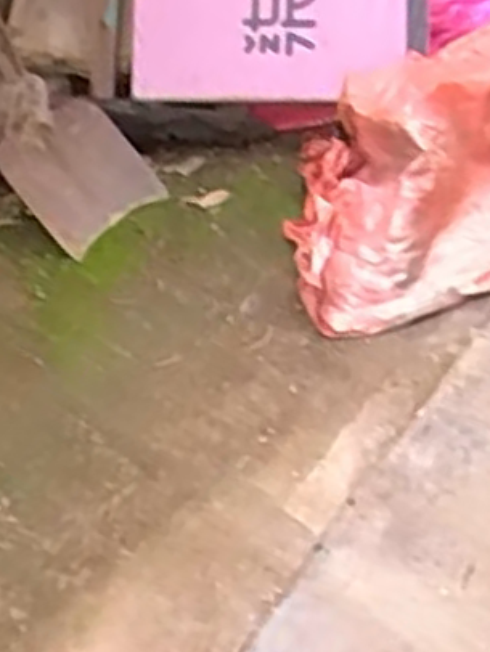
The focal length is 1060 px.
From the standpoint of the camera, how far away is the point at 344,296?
5.132 ft

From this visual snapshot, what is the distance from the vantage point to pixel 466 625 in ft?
3.829

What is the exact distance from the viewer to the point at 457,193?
1.698 metres

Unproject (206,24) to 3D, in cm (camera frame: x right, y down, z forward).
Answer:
(-6.7, -52.3, 182.6)

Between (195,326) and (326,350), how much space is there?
20.7 centimetres

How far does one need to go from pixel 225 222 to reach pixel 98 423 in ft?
1.515

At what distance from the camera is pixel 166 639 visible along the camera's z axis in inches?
47.95

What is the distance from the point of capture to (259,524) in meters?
1.298

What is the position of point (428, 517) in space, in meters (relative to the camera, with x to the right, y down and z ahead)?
(0.222, 0.232, 1.281)

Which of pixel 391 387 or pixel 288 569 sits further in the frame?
pixel 391 387

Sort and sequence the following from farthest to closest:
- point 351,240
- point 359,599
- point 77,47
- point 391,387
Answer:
point 77,47 → point 351,240 → point 391,387 → point 359,599

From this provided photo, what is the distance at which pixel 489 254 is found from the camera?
1635mm

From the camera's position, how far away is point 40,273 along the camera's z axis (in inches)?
66.43

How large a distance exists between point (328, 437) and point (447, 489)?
180 millimetres

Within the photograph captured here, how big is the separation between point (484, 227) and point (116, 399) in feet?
2.094

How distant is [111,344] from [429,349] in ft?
1.507

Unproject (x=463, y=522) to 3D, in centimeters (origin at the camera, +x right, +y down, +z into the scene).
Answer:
(26.4, 23.8, 127.4)

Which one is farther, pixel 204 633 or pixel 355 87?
pixel 355 87

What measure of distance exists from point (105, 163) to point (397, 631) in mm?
927

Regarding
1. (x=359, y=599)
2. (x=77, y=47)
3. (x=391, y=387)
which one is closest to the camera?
(x=359, y=599)

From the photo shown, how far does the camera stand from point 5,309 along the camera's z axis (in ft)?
5.350

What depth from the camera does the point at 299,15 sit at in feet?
5.906
